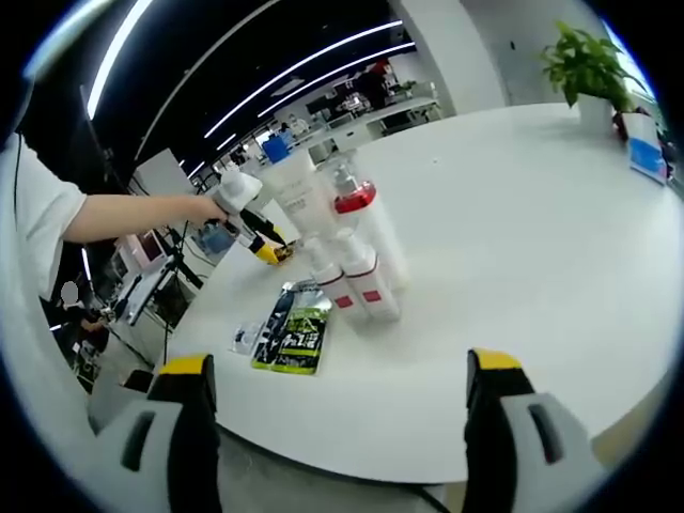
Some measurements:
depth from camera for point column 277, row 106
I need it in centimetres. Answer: 424.3 cm
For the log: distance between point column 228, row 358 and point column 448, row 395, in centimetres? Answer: 31.6 cm
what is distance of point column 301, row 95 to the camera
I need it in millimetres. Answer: 4112 mm
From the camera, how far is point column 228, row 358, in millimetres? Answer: 301 mm
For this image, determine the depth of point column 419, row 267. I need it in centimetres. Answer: 27.0 cm
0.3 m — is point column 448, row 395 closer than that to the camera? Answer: yes
